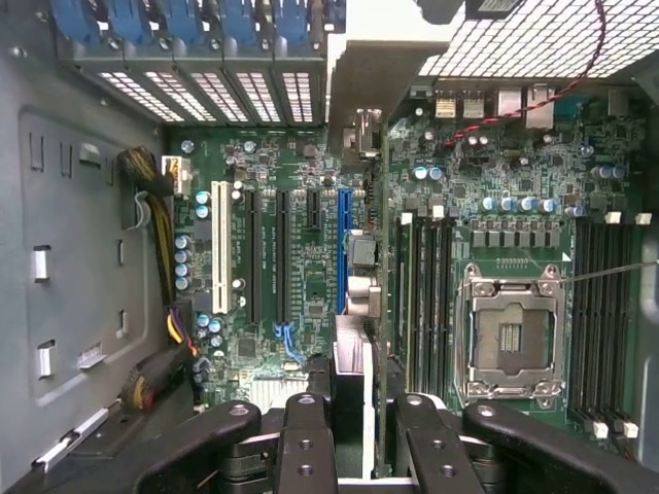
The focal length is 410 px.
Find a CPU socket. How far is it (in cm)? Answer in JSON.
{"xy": [510, 333], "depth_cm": 27.8}
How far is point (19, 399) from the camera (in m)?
0.14
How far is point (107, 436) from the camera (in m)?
0.18
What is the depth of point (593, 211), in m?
0.28
